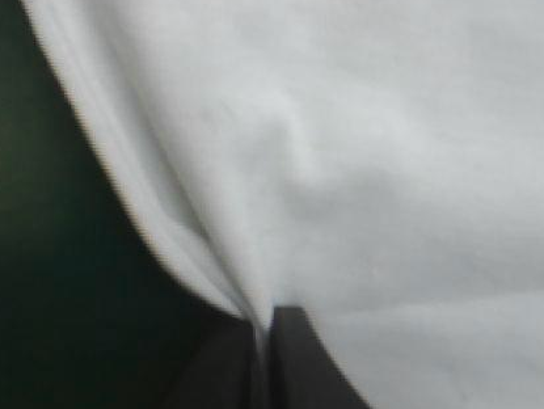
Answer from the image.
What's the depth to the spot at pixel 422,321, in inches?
Approximately 4.7 inches.
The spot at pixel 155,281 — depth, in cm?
Approximately 10.8 centimetres.
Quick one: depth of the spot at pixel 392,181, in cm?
Approximately 11.1 centimetres.
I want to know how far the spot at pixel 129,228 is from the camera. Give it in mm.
Approximately 106 millimetres.
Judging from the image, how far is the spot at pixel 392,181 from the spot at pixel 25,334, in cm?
Approximately 6.7 centimetres.
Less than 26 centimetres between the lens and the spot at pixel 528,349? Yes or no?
Yes.
